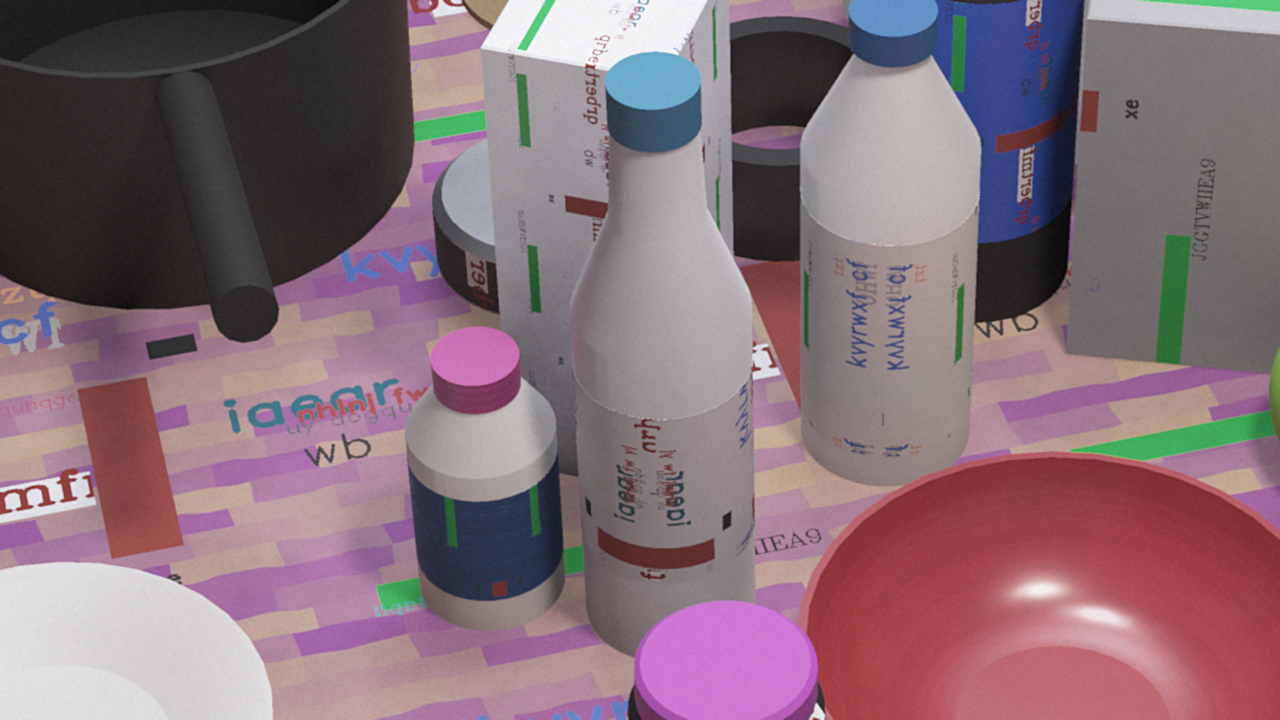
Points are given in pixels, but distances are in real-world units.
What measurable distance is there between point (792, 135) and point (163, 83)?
11.00 inches

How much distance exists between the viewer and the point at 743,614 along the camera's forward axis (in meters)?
1.13

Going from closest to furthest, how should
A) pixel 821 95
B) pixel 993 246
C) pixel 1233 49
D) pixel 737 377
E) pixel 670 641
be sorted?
pixel 670 641 → pixel 737 377 → pixel 1233 49 → pixel 993 246 → pixel 821 95

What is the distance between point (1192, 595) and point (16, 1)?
0.57 meters

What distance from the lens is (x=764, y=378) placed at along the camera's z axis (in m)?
1.39

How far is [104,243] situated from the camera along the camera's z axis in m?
1.41

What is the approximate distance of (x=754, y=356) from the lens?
139.9cm

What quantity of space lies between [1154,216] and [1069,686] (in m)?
0.19

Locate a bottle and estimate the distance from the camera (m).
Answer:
(888, 256), 1.270 m

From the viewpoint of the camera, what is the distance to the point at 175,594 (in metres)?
1.28

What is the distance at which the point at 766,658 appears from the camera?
111.8 centimetres

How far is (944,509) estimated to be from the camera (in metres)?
1.28

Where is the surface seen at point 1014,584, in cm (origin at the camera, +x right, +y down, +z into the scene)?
(13.1, 7.8, 128.7)

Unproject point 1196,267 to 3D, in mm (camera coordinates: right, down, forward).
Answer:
(204, -34, 1354)

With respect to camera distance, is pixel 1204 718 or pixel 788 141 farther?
pixel 788 141

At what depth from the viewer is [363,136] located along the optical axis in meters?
1.43

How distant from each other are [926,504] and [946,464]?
2.73 inches
